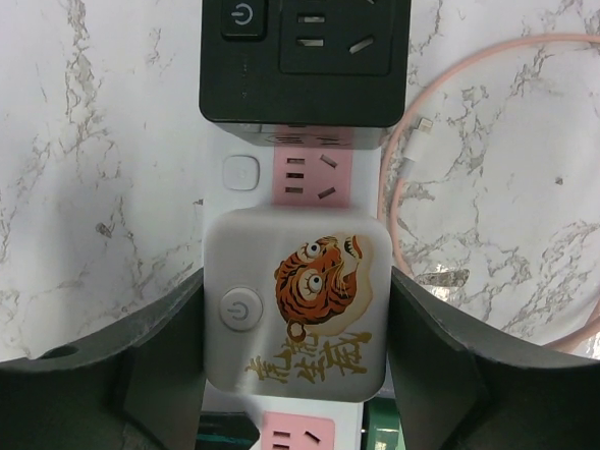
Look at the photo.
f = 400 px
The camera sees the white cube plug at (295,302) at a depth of one hundred fifteen millimetres.
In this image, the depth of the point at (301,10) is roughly one hundred nine millimetres.
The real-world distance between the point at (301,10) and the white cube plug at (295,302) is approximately eighty-two millimetres.
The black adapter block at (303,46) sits one hundred ten millimetres from the camera.
